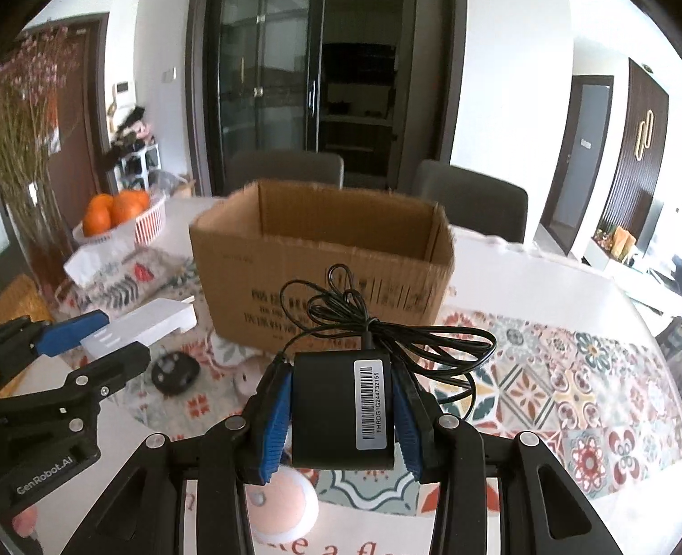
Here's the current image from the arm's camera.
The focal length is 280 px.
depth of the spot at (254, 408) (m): 0.082
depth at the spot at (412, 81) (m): 1.235
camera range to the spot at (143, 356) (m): 0.117
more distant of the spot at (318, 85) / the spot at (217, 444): spot at (318, 85)
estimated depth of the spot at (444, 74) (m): 1.110
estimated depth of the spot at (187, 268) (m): 0.437
